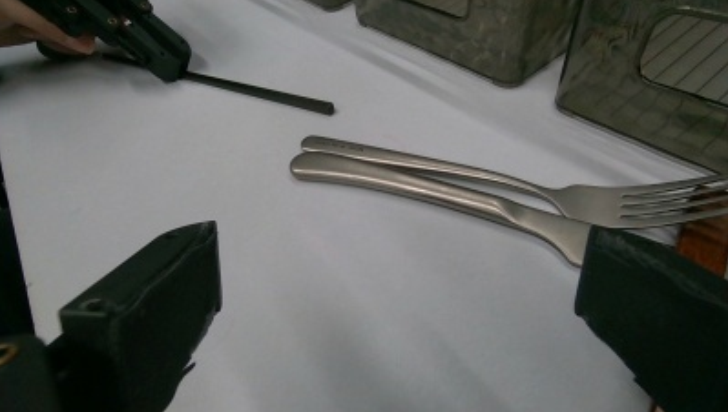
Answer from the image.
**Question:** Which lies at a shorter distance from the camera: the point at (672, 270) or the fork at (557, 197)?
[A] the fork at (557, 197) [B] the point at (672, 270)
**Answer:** B

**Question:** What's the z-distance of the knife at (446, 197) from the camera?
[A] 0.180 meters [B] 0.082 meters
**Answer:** A

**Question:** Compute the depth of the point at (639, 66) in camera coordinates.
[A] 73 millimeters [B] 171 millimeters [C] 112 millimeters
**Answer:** B

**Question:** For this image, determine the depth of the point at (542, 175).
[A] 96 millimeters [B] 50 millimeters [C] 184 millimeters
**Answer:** C

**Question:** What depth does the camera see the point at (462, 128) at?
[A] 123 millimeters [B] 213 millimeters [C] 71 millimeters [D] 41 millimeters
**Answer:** B

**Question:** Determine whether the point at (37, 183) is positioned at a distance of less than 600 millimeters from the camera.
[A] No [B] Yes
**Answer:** B

